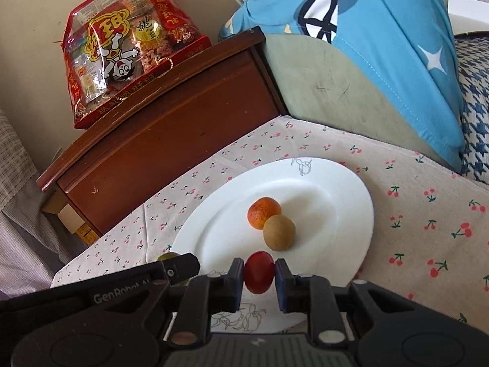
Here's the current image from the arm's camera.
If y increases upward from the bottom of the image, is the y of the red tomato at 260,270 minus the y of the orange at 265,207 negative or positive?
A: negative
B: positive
A
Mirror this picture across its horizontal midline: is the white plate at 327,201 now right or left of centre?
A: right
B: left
A
